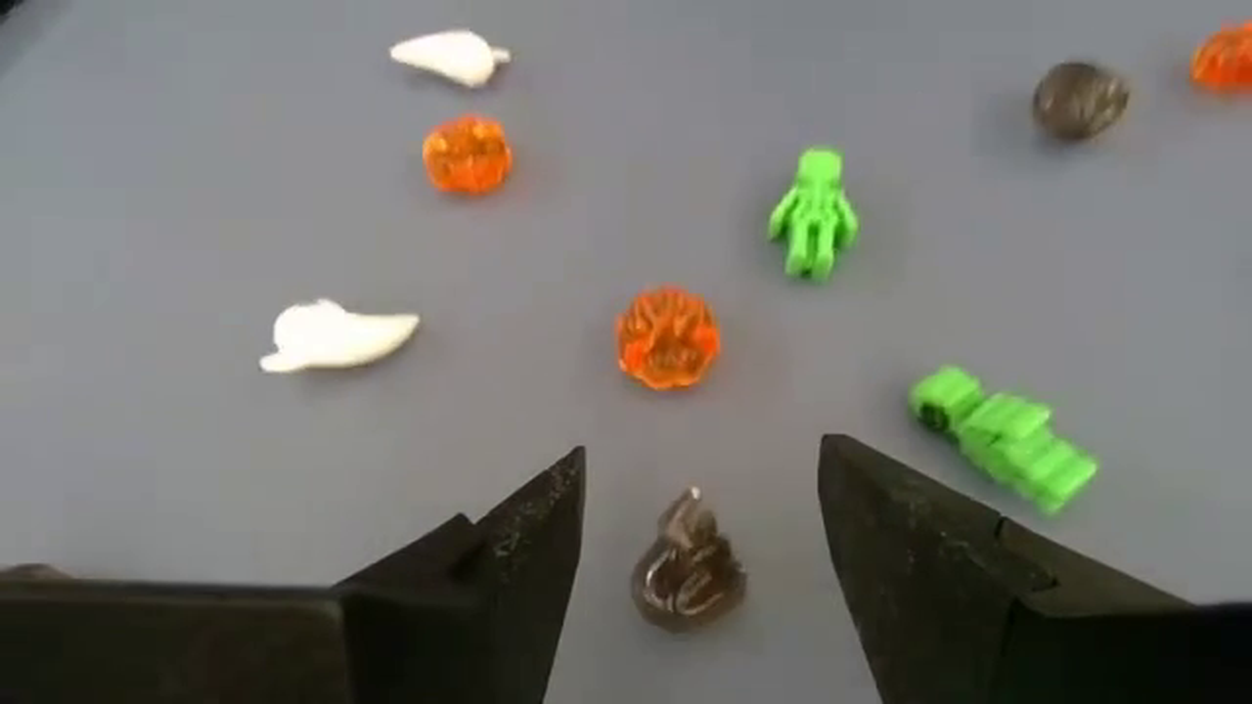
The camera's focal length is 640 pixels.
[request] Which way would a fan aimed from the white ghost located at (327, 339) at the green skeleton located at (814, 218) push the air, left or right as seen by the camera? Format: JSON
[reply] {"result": "right"}
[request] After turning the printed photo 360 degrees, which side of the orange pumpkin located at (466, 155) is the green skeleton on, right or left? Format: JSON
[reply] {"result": "right"}
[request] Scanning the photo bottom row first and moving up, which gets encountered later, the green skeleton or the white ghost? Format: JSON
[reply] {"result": "the green skeleton"}
